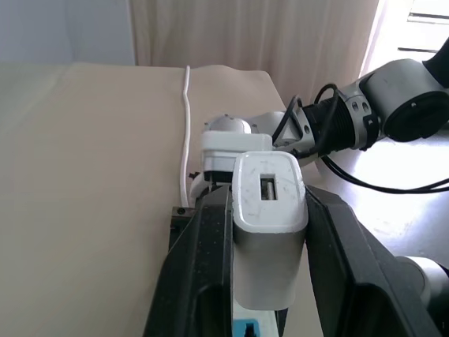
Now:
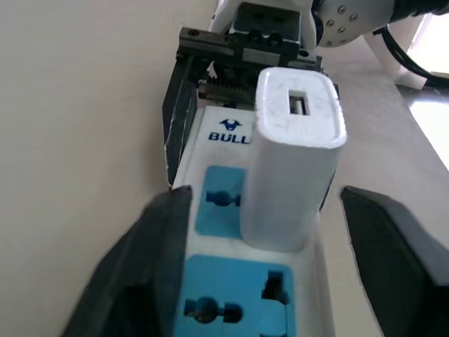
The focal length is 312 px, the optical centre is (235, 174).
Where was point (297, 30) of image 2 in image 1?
hidden
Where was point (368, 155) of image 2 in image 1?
hidden
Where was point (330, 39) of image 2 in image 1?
hidden
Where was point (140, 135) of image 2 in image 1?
[144, 275]
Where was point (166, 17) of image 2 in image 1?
[146, 145]
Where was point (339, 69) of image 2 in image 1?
hidden
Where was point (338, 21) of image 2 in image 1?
hidden
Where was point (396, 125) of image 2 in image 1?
hidden
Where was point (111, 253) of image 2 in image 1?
on the gripper
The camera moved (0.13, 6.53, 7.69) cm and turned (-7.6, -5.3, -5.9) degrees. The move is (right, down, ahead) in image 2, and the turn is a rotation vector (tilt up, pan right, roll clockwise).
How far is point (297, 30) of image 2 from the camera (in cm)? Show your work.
Same point in image 1: hidden, so can't triangulate
Estimated depth ≈ 15.4 cm
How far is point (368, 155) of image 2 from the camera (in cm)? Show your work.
Same point in image 1: hidden, so can't triangulate
Estimated depth ≈ 19.6 cm
